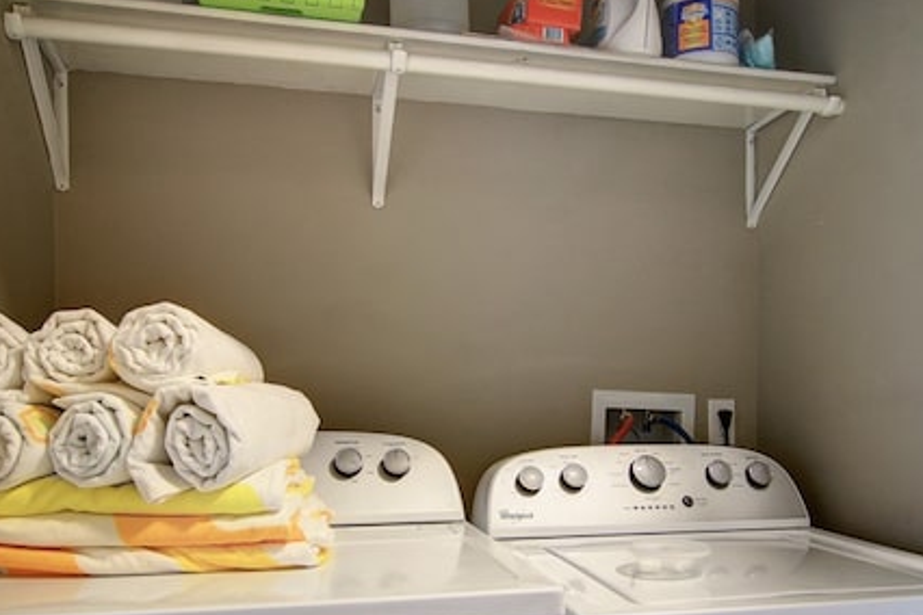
[INFO] farther item, the yellow folded blanket at x=146, y=527 vs the red cardboard box: the red cardboard box
[INFO] the rolled white towel at x=217, y=436 observed depth: 1.0 m
[INFO] direct distance the white wall shelf at x=395, y=72–the rolled white towel at x=217, y=436: 0.7 m
[INFO] the white wall shelf z distance from camera: 1.4 m
[INFO] the surface at x=679, y=33 camera depth: 1.6 m
[INFO] est. distance the yellow folded blanket at x=146, y=527 to the red cardboard box at x=544, y=11: 1.1 m
[INFO] distance between the surface at x=521, y=126 and the surface at x=107, y=254: 0.8 m
